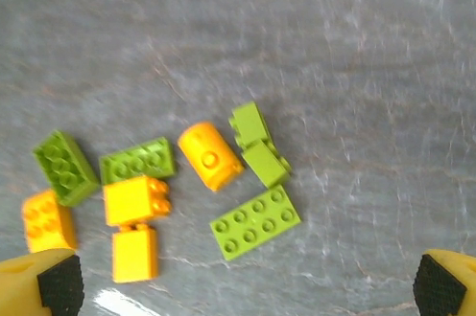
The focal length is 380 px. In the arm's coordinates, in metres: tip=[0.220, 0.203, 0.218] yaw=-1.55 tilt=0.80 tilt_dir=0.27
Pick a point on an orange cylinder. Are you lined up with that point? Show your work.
Orange cylinder: pixel (209, 154)
Going straight down, the gripper lands at: (314, 252)
Gap right in the image ≈ -0.074 m
Gap up in the image ≈ 0.072 m
Image right, in the arm's axes = (cos(yaw), sin(yaw)) = (cos(-1.55), sin(-1.55)) = (0.021, -1.000)
Image up, in the arm's axes = (-sin(yaw), cos(yaw)) = (1.000, 0.021)
Move = gap right * image right + gap up * image up = -0.074 * (0.021, -1.000) + 0.072 * (1.000, 0.021) = (0.070, 0.076) m
Target = tip + move = (0.220, 0.203) + (0.070, 0.076) = (0.290, 0.279) m
Length of the move = sqrt(0.070^2 + 0.076^2) = 0.103 m
Lined up (within 0.02 m)? 0.103 >= 0.02, so no
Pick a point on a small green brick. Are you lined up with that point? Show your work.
Small green brick: pixel (152, 159)
Going straight down, the gripper lands at: (314, 252)
Gap right in the image ≈ -0.135 m
Gap up in the image ≈ 0.076 m
Image right, in the arm's axes = (cos(yaw), sin(yaw)) = (cos(-1.55), sin(-1.55)) = (0.021, -1.000)
Image up, in the arm's axes = (-sin(yaw), cos(yaw)) = (1.000, 0.021)
Move = gap right * image right + gap up * image up = -0.135 * (0.021, -1.000) + 0.076 * (1.000, 0.021) = (0.073, 0.137) m
Target = tip + move = (0.220, 0.203) + (0.073, 0.137) = (0.293, 0.340) m
Length of the move = sqrt(0.073^2 + 0.137^2) = 0.155 m
Lined up (within 0.02 m)? 0.155 >= 0.02, so no
